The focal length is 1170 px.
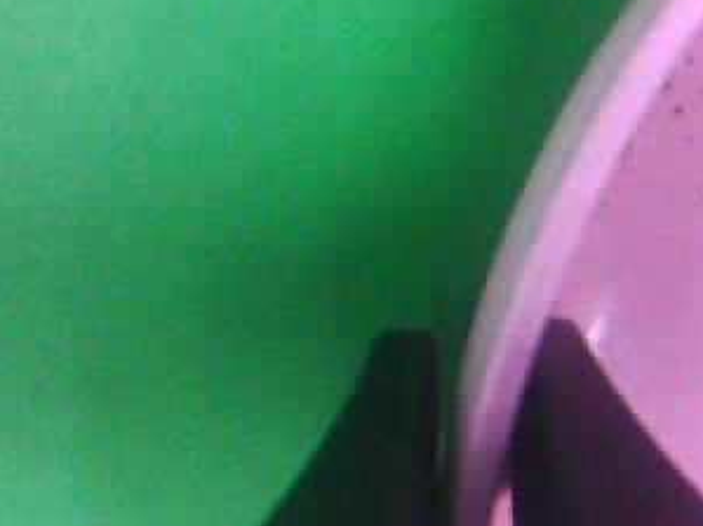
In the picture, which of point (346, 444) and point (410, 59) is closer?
point (346, 444)

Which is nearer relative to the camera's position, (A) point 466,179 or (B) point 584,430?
(B) point 584,430

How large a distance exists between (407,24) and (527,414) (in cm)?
4.1

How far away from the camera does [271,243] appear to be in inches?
4.89

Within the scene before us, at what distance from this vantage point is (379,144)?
12.2 centimetres

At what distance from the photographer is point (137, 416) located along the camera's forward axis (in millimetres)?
129

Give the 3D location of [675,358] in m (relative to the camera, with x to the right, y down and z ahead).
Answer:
(0.035, 0.010, 0.126)

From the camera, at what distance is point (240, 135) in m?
0.120

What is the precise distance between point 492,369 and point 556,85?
3.2cm

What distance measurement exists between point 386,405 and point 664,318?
1.52 inches

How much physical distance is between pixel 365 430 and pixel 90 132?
4.4 centimetres

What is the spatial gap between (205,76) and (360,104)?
0.016 metres

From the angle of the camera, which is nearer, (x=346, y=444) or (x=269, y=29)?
(x=346, y=444)

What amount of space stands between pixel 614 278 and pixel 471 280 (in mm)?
16

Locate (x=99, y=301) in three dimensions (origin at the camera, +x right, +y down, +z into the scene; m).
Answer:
(-0.026, 0.004, 0.125)

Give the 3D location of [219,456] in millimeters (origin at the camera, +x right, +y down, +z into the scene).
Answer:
(-14, 20, 132)

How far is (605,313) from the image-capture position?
121mm

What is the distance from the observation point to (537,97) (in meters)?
0.122

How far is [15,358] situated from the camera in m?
0.126

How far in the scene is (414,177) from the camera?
0.123 metres

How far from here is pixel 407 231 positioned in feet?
0.411
